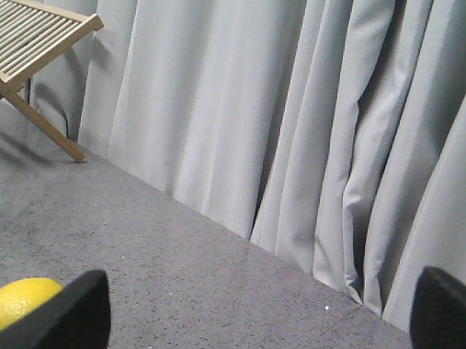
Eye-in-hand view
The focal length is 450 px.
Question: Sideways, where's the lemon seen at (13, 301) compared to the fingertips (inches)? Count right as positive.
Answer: -7.4

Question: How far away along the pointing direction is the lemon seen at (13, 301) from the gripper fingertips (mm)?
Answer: 189

